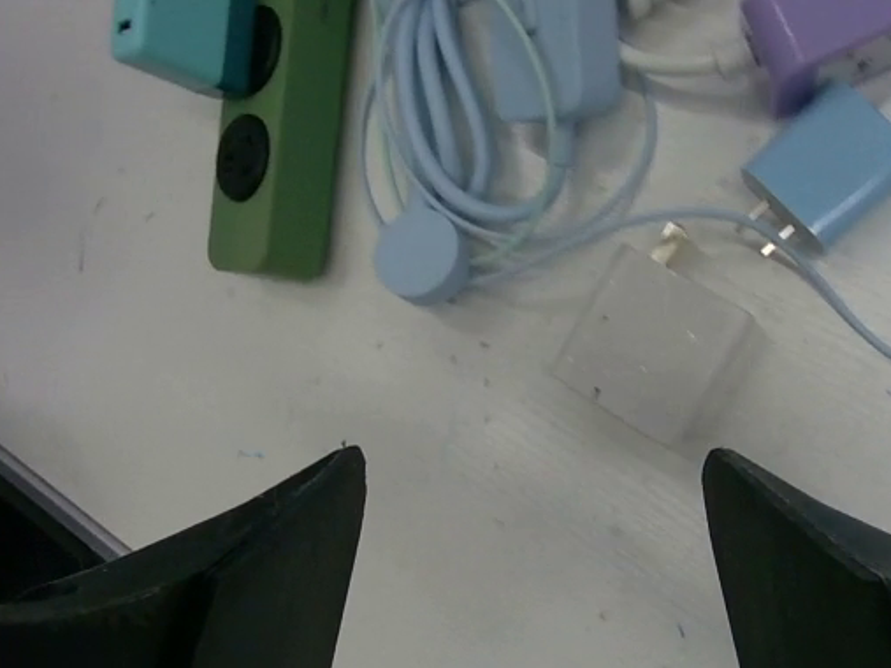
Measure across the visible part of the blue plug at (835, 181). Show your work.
Physical span ≈ 4.0 cm
Edges: (786, 128), (866, 215)
Apparent span = √((866 − 786)² + (215 − 128)²) = 118 px
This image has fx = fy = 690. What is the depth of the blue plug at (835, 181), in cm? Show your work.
Distance from the camera = focal length × physical span / apparent span = 690 × 4.0 / 118 = 23.4 cm
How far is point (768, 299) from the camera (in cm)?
26.1
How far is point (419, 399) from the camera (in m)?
0.305
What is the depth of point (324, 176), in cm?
29.8
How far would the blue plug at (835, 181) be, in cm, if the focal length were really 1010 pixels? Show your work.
Distance from the camera = focal length × physical span / apparent span = 1010 × 4.0 / 118 = 34.2 cm
